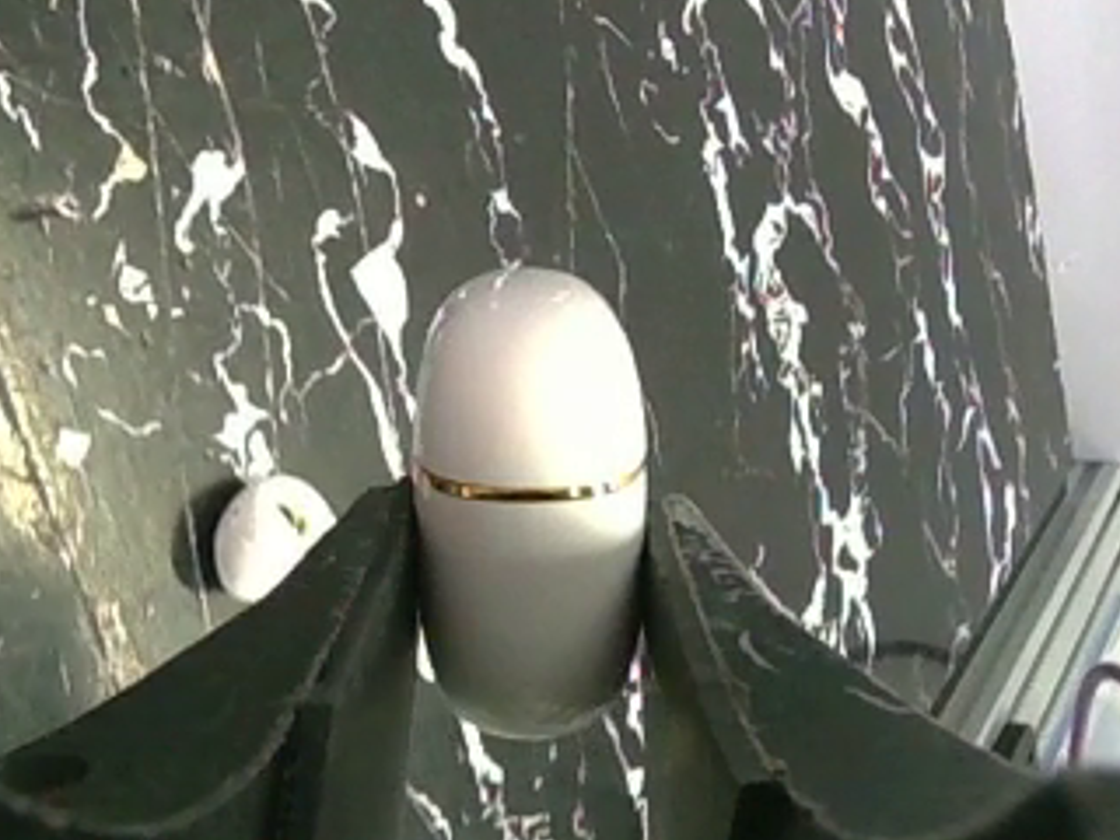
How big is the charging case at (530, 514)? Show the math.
True size ≈ 4.6 cm
Opposite edges: (530, 267), (530, 740)
Size in the image = 740 - 267 = 473 px
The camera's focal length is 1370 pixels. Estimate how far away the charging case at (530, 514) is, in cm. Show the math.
Distance = focal length * true size / size in the image = 1370 * 4.6 / 473 = 13.3 cm
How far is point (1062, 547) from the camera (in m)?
0.676
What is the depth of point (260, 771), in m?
0.073
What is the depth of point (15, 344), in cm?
21.7
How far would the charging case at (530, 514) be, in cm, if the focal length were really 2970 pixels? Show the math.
Distance = focal length * true size / size in the image = 2970 * 4.6 / 473 = 28.9 cm
